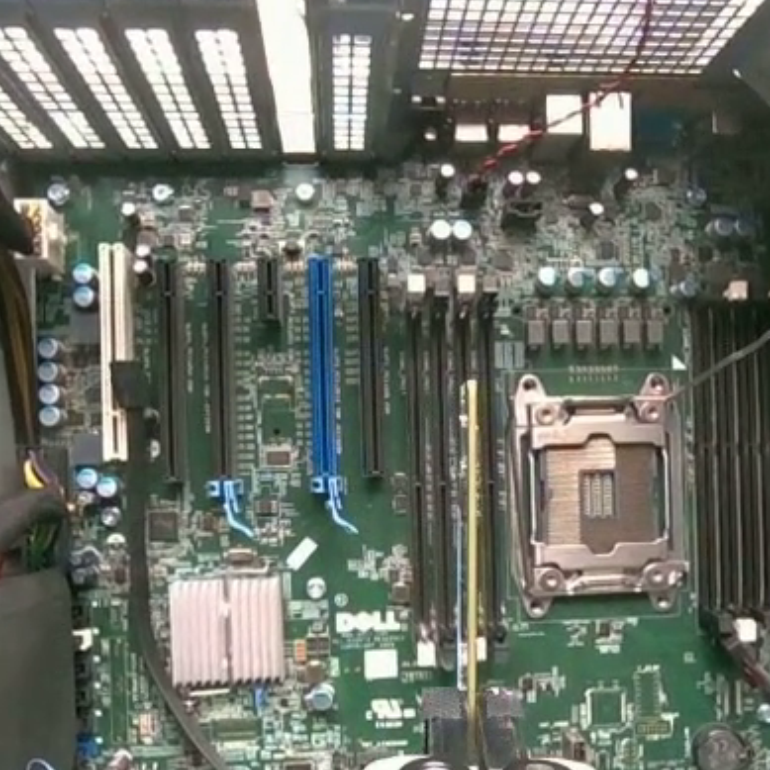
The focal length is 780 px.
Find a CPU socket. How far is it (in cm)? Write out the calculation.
Position in the image: (598, 460)
Opposite edges: (593, 397), (602, 595)
Size in the image = √((602 - 593)² + (595 - 397)²) = 198 px
True size ≈ 8.4 cm
Depth = focal length × true size / size in the image = 780 × 8.4 / 198 = 33.1 cm
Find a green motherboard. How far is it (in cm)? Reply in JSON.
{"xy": [311, 315], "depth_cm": 31.9}
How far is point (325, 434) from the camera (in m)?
0.319
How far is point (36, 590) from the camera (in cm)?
26.2
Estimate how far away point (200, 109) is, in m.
0.278
